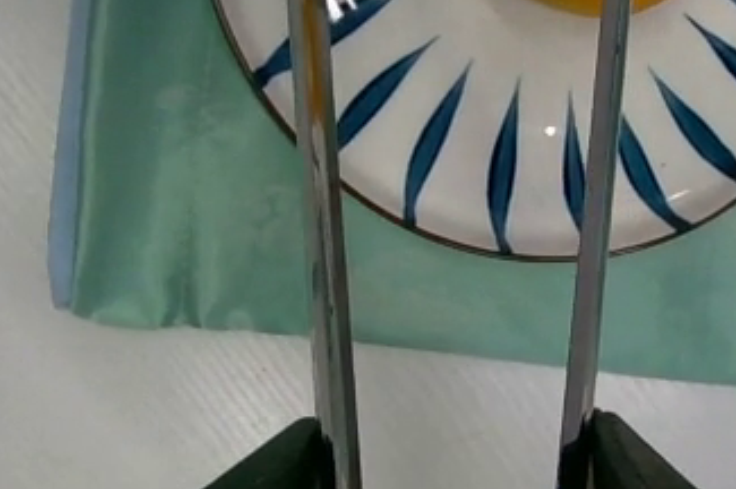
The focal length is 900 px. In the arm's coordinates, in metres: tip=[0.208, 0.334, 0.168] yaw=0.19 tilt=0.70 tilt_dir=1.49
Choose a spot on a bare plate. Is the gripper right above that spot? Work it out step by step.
Bare plate: pixel (508, 150)
Spot straight below the gripper: (378, 292)
Gap right in the image ≈ 0.040 m
Gap up in the image ≈ 0.043 m
Image right, in the arm's axes = (cos(yaw), sin(yaw)) = (cos(0.19), sin(0.19)) = (0.982, 0.189)
Image up, in the arm's axes = (-sin(yaw), cos(yaw)) = (-0.189, 0.982)
Move = gap right × image right + gap up × image up = 0.040 × (0.982, 0.189) + 0.043 × (-0.189, 0.982) = (0.031, 0.050) m
New position = tip + move = (0.208, 0.334) + (0.031, 0.050) = (0.239, 0.384) m
Distance to move = √(0.031² + 0.050²) = 0.059 m
Lined up (within 0.02 m)? 0.059 ≥ 0.02, so no
